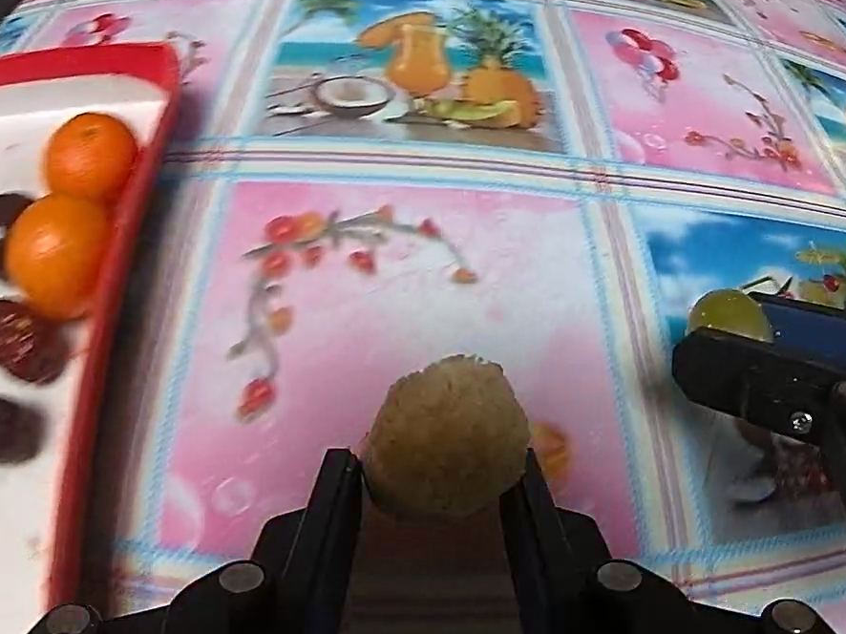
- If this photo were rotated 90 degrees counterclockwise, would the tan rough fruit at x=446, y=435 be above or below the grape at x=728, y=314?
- below
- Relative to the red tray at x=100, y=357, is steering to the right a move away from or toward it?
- away from
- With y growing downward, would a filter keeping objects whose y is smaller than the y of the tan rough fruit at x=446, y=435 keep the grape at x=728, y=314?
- yes
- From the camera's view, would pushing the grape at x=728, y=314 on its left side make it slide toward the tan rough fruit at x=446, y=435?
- no
